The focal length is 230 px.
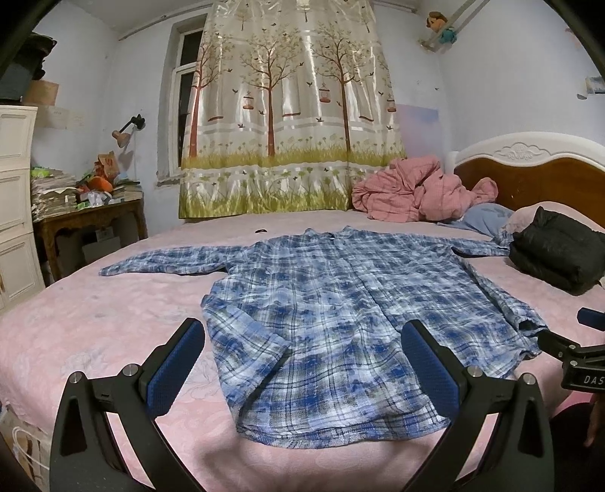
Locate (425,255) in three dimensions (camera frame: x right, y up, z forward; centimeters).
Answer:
(34.3, -0.6, 58.1)

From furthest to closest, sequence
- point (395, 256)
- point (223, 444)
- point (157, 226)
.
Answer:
point (157, 226), point (395, 256), point (223, 444)

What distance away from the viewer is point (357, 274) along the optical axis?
18.74 inches

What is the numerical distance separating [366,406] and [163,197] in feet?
5.930

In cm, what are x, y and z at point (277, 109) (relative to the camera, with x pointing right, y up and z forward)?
(-16.3, 97.2, 135.8)

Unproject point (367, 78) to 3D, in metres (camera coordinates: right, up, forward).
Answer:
(0.480, 1.267, 1.286)

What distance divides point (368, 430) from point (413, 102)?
6.400ft

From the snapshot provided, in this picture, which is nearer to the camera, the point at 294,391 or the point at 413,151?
the point at 294,391

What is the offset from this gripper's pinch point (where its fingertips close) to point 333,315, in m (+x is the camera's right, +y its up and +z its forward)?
(0.045, -0.053, 0.188)

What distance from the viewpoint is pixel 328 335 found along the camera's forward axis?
0.267m

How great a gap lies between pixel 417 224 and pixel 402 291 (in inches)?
30.72

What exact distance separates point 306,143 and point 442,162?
107.1cm

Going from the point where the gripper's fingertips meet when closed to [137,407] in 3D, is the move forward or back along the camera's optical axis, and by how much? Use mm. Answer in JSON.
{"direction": "back", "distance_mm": 85}

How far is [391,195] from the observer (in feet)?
4.006

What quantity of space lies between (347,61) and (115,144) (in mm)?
1919

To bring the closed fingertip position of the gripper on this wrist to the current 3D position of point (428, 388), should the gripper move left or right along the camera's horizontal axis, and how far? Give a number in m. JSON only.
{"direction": "right", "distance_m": 0.053}

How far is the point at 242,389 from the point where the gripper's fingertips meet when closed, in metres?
0.122

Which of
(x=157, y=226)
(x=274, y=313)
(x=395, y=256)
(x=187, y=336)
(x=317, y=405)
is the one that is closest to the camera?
(x=187, y=336)

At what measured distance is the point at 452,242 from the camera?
0.638m

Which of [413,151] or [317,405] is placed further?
[413,151]

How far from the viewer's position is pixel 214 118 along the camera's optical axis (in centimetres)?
124.9

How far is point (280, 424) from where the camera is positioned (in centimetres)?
16.1

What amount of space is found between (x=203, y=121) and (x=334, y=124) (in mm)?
857

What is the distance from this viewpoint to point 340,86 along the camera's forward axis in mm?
1285

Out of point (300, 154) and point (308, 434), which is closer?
point (308, 434)

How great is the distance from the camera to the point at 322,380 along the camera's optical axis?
0.201m

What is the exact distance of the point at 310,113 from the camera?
4.276 ft
